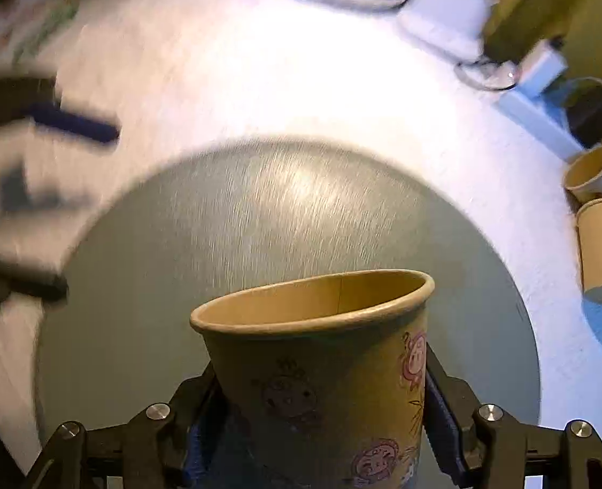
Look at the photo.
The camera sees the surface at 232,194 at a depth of 7.4in.
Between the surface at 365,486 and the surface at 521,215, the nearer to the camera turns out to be the surface at 365,486.
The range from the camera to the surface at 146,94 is 8.1in.
